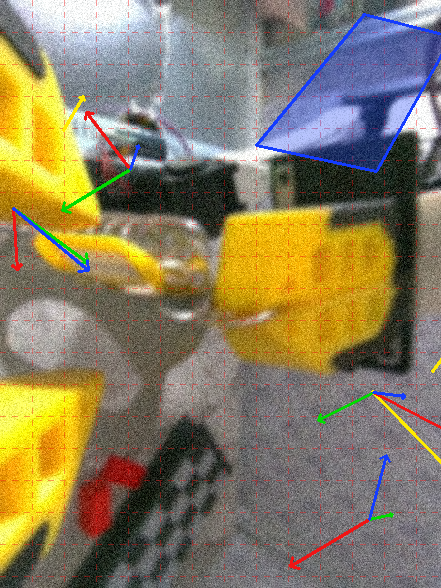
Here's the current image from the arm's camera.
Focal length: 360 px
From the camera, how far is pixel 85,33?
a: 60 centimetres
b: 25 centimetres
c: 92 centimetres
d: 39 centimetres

d

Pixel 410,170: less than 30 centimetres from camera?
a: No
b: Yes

b

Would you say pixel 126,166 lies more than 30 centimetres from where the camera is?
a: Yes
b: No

a

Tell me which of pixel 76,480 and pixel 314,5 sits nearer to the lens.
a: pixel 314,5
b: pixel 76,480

b

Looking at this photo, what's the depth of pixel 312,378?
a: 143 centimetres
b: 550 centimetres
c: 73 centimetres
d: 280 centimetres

c

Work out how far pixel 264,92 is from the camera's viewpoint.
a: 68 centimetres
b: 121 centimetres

a

